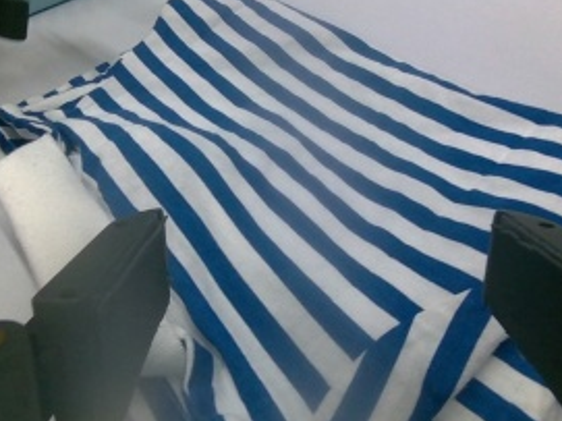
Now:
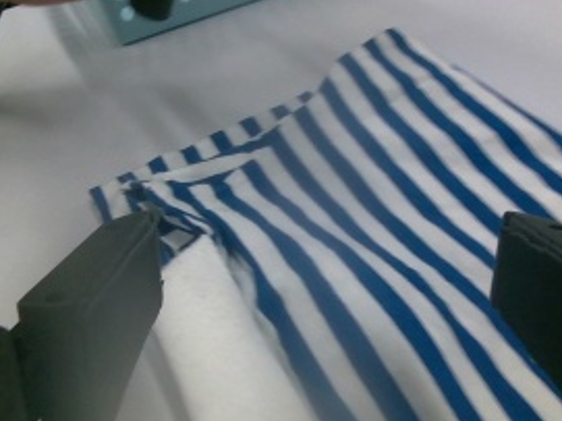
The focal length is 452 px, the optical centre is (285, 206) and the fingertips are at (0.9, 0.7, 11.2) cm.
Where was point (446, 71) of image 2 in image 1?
out of view
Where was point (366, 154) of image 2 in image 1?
[191, 69]
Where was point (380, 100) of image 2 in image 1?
[204, 27]
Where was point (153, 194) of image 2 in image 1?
[10, 116]
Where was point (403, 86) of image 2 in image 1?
[221, 14]
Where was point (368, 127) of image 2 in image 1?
[193, 49]
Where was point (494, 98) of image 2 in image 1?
[295, 13]
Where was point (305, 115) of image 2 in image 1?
[143, 48]
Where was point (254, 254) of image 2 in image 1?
[88, 142]
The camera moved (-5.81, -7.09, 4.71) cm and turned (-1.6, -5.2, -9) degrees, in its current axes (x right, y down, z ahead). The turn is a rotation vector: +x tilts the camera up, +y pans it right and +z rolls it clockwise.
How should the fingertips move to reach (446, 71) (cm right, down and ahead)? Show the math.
Same point in image 1: out of view, so can't triangulate
Estimated depth ≈ 24.7 cm
Right of the camera = (x - centre x) · depth / focal length = (446 - 285) · 24.7 / 452 = 8.8 cm
Down from the camera = (y - centre y) · depth / focal length = (71 - 206) · 24.7 / 452 = -7.4 cm
Offset = (right, down, depth) - fingertips = (8.8, -7.4, 24.7) - (0.9, 0.7, 11.2) = (7.9, -8.1, 13.5) cm
Between the fingers? no
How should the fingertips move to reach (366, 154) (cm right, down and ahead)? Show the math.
Same point in image 1: (191, 69)
Lens distortion: small
Corrected for the turn = (191, 69) rotated by (1.6, 5.2, 9) degrees = (256, 47)
Disparity in x = 256 - 366 = -110 px
Pixels from centre = 256 - 285 = -29 px
Depth = (focal length · move right - pixels from centre · move ahead) / disparity = (452 · (-5.81) - (-29) · 4.71) / (-110) = (-2626.12 - (-136.59)) / (-110) = -2489.53 / (-110) = 22.6 cm
Right of the camera = (x - centre x) · depth / focal length = (366 - 285) · 22.6 / 452 = 4.1 cm
Down from the camera = (y - centre y) · depth / focal length = (154 - 206) · 22.6 / 452 = -2.6 cm
Offset = (right, down, depth) - fingertips = (4.1, -2.6, 22.6) - (0.9, 0.7, 11.2) = (3.2, -3.3, 11.4) cm
Between the fingers? no
